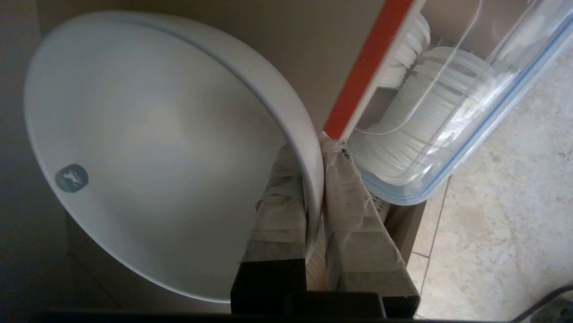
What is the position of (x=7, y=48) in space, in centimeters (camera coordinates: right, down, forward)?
(-23.0, -9.4, 23.1)

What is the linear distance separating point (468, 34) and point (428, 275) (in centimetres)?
60.2

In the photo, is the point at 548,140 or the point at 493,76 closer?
the point at 493,76

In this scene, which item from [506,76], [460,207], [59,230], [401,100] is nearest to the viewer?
[506,76]

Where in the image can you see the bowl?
(148, 148)

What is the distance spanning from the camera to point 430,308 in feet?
2.354

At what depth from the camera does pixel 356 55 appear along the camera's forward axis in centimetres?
11.7

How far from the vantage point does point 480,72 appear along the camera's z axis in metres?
0.262

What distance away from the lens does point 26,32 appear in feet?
0.768

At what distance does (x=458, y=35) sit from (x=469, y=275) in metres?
0.572

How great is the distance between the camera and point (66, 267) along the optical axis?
1.431 ft

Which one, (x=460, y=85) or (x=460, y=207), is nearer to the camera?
(x=460, y=85)

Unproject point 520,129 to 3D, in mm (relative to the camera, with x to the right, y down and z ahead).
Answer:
(413, -62, 502)

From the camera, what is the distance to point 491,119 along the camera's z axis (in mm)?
261

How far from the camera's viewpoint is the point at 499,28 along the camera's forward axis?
0.248m

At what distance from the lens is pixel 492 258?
0.598 m

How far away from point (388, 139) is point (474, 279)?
51.9cm

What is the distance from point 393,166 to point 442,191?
14.12 inches
